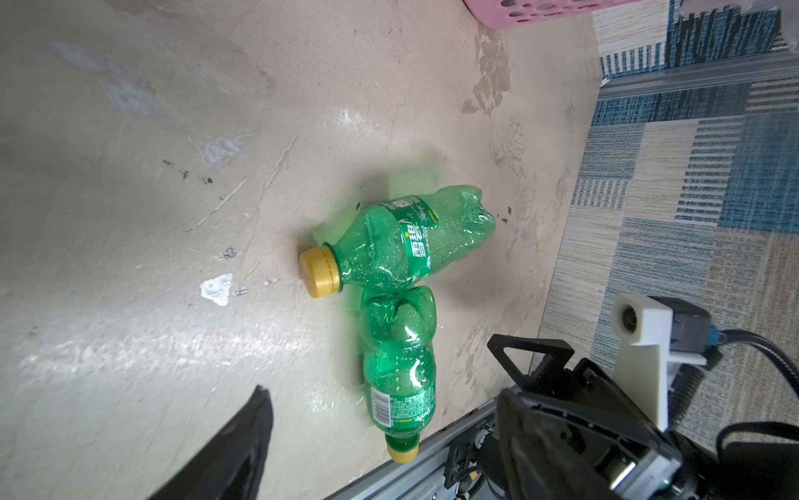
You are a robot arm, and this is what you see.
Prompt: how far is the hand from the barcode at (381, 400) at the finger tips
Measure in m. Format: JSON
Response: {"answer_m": 0.137}

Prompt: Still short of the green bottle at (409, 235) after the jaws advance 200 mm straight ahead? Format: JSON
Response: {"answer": false}

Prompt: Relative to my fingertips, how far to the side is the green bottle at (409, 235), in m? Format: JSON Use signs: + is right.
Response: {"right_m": 0.019}

